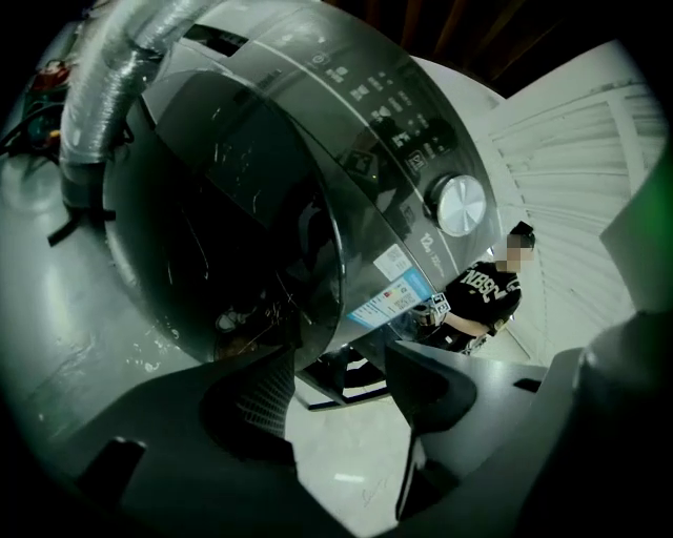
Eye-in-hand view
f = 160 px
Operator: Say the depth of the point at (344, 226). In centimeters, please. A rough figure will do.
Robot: 15 cm
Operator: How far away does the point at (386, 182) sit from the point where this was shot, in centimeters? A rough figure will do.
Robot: 13 cm
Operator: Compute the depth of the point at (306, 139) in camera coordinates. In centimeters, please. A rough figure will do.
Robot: 12 cm
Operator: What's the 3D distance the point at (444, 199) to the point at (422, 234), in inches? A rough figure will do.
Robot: 2 in
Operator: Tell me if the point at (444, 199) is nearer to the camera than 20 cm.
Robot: yes
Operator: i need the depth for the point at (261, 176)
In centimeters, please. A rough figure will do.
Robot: 14 cm
